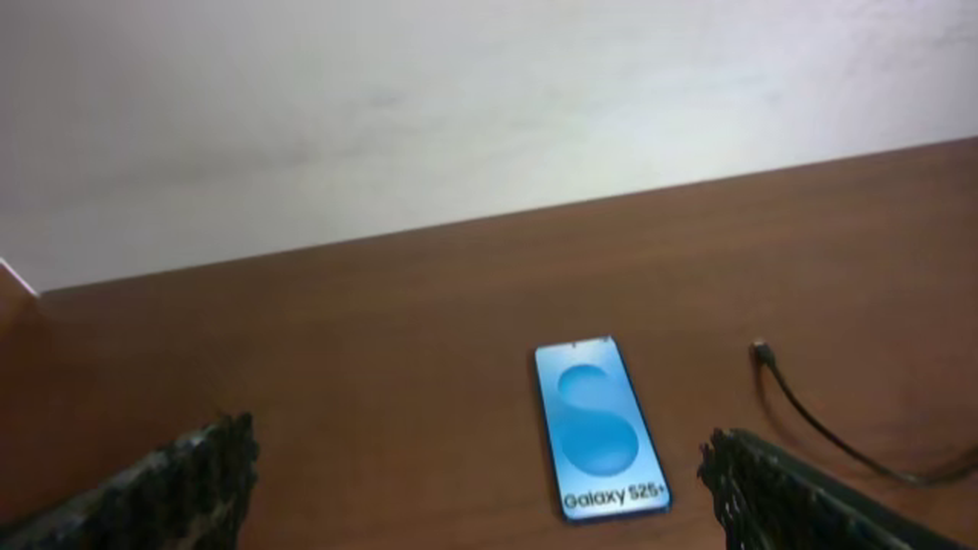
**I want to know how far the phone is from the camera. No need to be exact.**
Approx. 0.35m.

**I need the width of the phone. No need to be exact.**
Approx. 0.07m.

